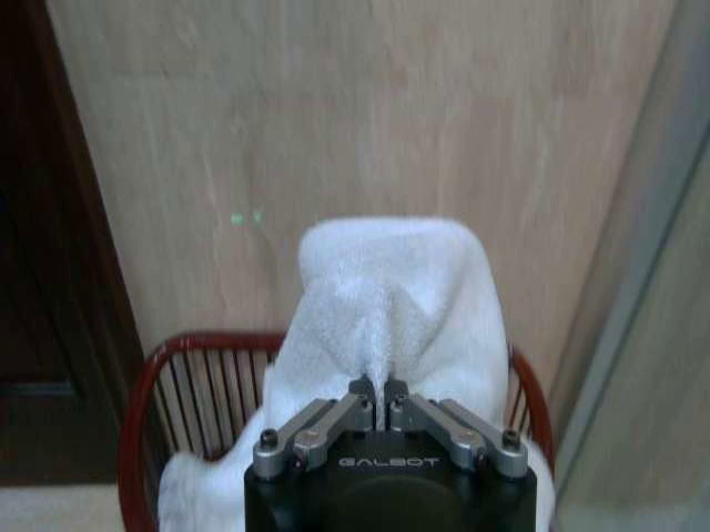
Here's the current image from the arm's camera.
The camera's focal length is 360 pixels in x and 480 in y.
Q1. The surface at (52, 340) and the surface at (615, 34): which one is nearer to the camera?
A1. The surface at (615, 34)

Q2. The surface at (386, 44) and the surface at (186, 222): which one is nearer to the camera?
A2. The surface at (386, 44)

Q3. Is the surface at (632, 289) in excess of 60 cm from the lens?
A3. No

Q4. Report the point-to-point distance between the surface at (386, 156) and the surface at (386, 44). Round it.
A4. 7 cm

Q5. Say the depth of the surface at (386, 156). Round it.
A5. 33 cm

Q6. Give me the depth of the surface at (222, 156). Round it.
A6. 33 cm

